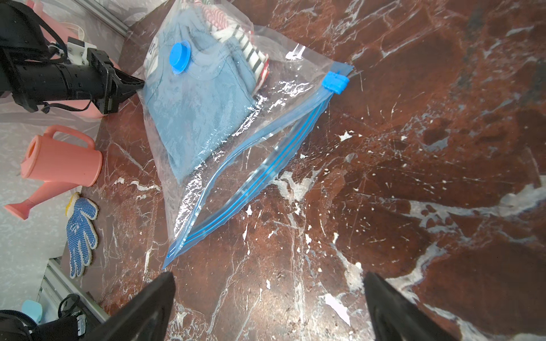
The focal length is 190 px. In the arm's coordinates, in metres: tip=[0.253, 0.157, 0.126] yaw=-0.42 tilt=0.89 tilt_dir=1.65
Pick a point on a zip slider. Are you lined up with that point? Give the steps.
Zip slider: pixel (334, 82)
Spot straight below the gripper: (327, 256)
Error right in the image: about 0.027 m
Error up in the image: about 0.162 m
Image right, in the arm's axes = (cos(yaw), sin(yaw)) = (cos(-0.42), sin(-0.42)) = (0.913, -0.408)
Image up, in the arm's axes = (-sin(yaw), cos(yaw)) = (0.408, 0.913)
Move = error right * image right + error up * image up = 0.027 * (0.913, -0.408) + 0.162 * (0.408, 0.913) = (0.091, 0.137) m
Goal = tip + move = (0.253, 0.157) + (0.091, 0.137) = (0.344, 0.294) m
Distance to move = sqrt(0.091^2 + 0.137^2) = 0.164 m
Lined up (within 0.02 m)? 0.164 >= 0.02, so no
